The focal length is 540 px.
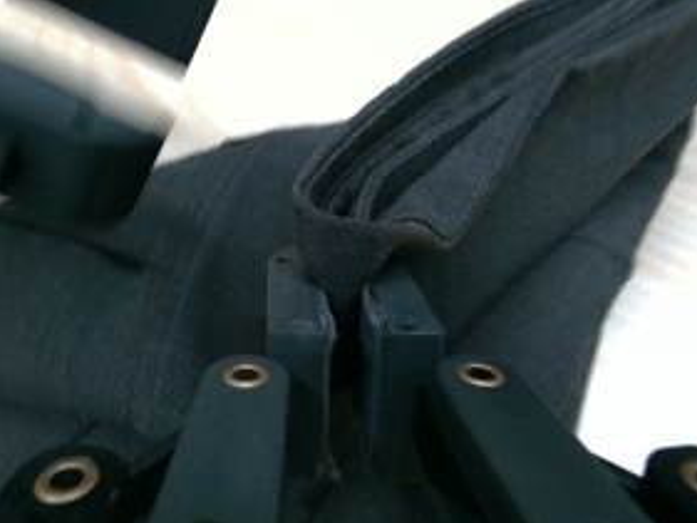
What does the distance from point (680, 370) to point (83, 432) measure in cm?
16.6

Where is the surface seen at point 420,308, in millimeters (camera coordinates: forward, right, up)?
(83, 10, -7)

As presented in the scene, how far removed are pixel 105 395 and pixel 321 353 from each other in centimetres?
8.4

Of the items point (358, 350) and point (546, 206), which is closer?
point (358, 350)

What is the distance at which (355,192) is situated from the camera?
0.340 feet

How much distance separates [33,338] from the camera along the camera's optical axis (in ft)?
0.460

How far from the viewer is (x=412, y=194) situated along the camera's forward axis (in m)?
0.105

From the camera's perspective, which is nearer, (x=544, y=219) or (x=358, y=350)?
(x=358, y=350)

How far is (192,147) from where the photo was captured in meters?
0.207

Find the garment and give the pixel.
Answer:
(502, 120)

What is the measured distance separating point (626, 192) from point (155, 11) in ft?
0.518

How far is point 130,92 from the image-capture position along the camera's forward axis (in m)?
0.226

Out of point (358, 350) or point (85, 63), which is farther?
point (85, 63)

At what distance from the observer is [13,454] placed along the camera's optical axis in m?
0.129

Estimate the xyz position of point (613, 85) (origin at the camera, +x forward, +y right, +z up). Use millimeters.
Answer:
(137, 63, 42)

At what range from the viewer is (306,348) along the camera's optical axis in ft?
0.252

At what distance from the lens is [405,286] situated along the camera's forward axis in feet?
0.296

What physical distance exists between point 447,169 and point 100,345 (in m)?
0.102
